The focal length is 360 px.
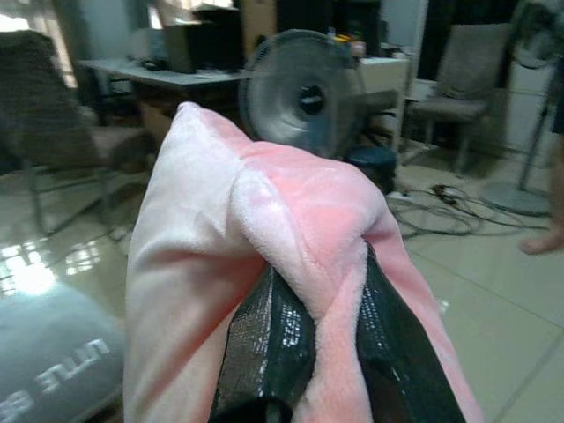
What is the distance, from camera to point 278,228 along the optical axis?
0.07m

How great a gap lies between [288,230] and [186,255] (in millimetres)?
64

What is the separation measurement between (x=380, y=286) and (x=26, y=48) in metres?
1.46

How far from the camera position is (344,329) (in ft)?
0.20

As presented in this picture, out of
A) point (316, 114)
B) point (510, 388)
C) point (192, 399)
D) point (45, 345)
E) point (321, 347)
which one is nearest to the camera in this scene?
point (321, 347)

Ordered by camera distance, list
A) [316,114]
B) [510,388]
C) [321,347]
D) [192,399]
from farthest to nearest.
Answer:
[316,114], [510,388], [192,399], [321,347]

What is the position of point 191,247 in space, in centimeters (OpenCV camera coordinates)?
(-3.1, 1.2, 11.9)

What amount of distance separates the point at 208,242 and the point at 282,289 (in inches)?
2.04

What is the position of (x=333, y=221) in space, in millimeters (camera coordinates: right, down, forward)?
(10, 2, 75)

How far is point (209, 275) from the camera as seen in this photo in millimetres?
114

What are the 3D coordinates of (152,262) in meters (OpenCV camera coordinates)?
(-0.052, 0.020, 0.140)

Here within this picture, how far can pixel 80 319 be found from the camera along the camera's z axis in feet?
1.50

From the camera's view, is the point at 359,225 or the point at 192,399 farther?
the point at 192,399

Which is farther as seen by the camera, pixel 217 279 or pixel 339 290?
pixel 217 279

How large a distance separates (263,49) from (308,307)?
1191 millimetres

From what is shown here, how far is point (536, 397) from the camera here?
89.6cm

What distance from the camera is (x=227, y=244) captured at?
3.86 inches

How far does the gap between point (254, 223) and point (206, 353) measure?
5.6 centimetres

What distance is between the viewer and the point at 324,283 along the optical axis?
6.4cm

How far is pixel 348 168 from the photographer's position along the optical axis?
0.347 feet

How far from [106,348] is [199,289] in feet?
1.32

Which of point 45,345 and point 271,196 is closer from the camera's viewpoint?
point 271,196

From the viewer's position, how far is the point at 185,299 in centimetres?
12.1
